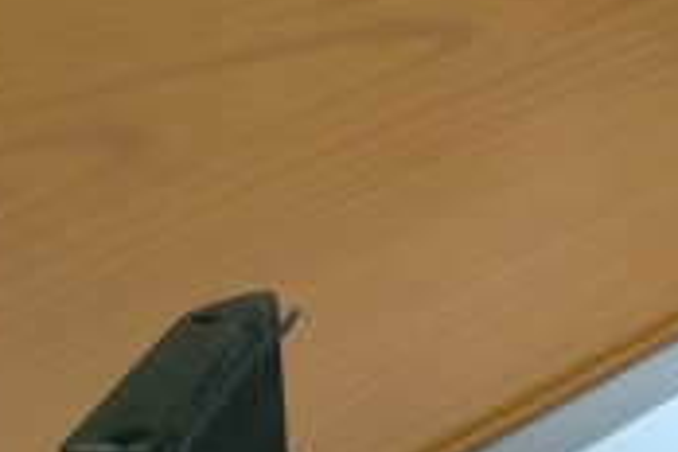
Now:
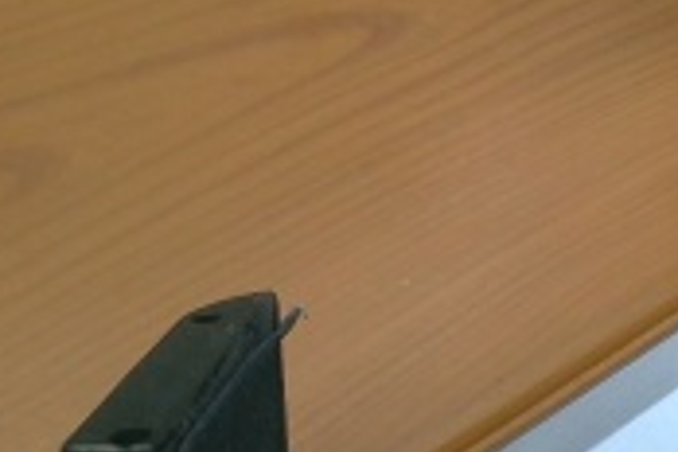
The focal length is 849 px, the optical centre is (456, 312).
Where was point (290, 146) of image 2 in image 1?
[366, 135]
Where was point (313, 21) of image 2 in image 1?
[390, 26]
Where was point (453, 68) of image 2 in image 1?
[518, 75]
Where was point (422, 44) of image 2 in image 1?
[490, 52]
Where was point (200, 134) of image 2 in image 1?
[284, 120]
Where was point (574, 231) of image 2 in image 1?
[625, 226]
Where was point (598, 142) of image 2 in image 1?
[650, 148]
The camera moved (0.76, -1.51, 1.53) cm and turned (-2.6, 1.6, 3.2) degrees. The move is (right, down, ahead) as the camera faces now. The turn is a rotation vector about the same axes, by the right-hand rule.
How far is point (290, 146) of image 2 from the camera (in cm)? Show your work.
In image 1: (366, 135)
Lens distortion: small
With the camera's turn undone = (366, 135) rotated by (2.6, -1.6, -3.2) degrees = (330, 100)
Parallax in y = 100 - 146 = -46 px
Pixels from centre = 100 - 312 = -212 px
Depth = (focal length * move down - pixels from centre * move ahead) / parallax = (849 * (-1.51) - (-212) * 1.53) / (-46) = (-1281.99 - (-324.36)) / (-46) = -957.63 / (-46) = 20.8 cm
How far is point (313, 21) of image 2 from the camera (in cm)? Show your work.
In image 1: (390, 26)
Lens distortion: small
With the camera's turn undone = (390, 26) rotated by (2.6, -1.6, -3.2) degrees = (348, -14)
Parallax in x = 348 - 313 = 35 px
Pixels from centre = 348 - 456 = -108 px
Depth = (focal length * move right - pixels from centre * move ahead) / parallax = (849 * 0.76 - (-108) * 1.53) / 35 = (645.24 - (-165.24)) / 35 = 810.48 / 35 = 23.2 cm
